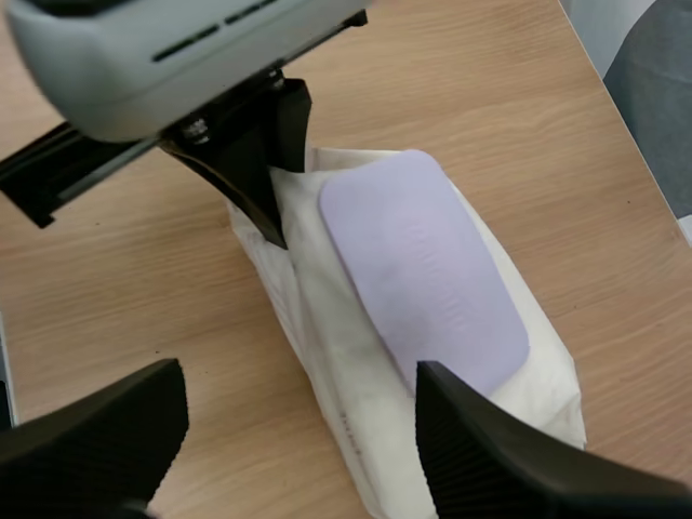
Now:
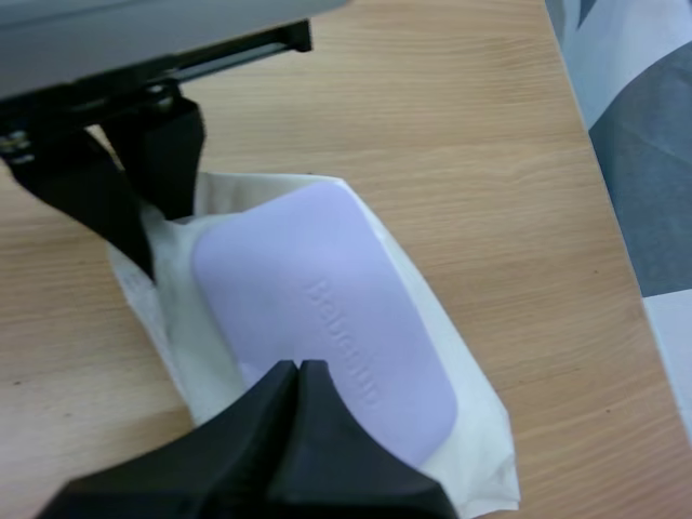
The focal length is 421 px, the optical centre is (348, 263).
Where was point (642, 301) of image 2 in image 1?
[677, 222]
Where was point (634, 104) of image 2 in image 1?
[642, 42]
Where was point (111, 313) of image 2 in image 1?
[219, 287]
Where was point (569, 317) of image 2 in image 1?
[609, 245]
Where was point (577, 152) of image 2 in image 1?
[594, 97]
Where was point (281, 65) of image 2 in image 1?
[318, 61]
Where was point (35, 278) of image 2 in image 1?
[154, 267]
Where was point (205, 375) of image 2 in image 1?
[325, 304]
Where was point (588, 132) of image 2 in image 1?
[602, 76]
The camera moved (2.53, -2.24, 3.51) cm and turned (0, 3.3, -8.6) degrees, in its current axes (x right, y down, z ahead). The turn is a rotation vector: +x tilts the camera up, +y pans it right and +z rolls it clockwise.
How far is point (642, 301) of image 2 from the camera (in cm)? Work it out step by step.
Same point in image 1: (677, 222)
Lens distortion: small
With the camera's turn undone = (677, 222) rotated by (0, -3.3, 8.6) degrees = (642, 270)
Disparity in y = 270 - 301 = -31 px
Pixels from centre = 270 - 263 = 7 px
Depth = (focal length × move down - pixels from centre × move ahead) / disparity = (421 × (-2.24) - 7 × 3.51) / (-31) = (-943.04 - 24.57) / (-31) = -967.61 / (-31) = 31.2 cm
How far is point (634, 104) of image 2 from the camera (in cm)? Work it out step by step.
Same point in image 1: (642, 42)
Lens distortion: small
With the camera's turn undone = (642, 42) rotated by (0, -3.3, 8.6) degrees = (635, 93)
Disparity in y = 93 - 104 = -11 px
Pixels from centre = 93 - 263 = -170 px
Depth = (focal length × move down - pixels from centre × move ahead) / disparity = (421 × (-2.24) - (-170) × 3.51) / (-11) = (-943.04 - (-596.7)) / (-11) = -346.34 / (-11) = 31.5 cm
